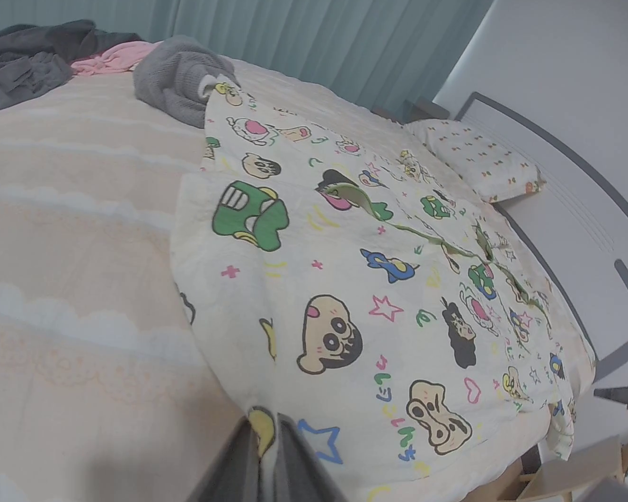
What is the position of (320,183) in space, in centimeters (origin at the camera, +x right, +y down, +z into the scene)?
(0.7, -6.1, 22.1)

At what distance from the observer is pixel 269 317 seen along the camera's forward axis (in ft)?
0.35

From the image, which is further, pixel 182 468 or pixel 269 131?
pixel 269 131

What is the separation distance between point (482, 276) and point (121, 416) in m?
0.37

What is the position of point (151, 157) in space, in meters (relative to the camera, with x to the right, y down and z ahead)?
(-0.131, -0.085, 0.174)

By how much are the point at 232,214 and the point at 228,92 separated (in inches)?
9.84

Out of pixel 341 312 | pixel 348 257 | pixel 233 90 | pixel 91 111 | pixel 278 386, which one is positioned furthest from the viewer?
pixel 233 90

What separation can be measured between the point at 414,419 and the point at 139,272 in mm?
164

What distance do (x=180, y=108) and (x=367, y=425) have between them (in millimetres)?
349

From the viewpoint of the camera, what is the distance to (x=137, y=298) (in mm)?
90

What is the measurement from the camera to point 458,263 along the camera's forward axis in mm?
276

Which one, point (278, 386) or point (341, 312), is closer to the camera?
point (278, 386)

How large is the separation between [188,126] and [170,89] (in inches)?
2.62

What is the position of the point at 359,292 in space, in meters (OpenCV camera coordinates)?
(0.030, 0.027, 0.159)

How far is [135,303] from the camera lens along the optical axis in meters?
0.09

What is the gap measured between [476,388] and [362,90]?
1.83 metres

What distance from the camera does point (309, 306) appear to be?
13.2 centimetres

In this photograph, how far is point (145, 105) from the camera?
25.4cm

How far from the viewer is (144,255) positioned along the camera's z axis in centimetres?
10.7

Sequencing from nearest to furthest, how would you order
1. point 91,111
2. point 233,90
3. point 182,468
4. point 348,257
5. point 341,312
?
point 182,468 < point 341,312 < point 348,257 < point 91,111 < point 233,90

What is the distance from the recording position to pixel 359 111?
3.322 ft

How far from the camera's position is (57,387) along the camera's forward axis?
0.05m

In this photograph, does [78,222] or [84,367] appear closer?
[84,367]
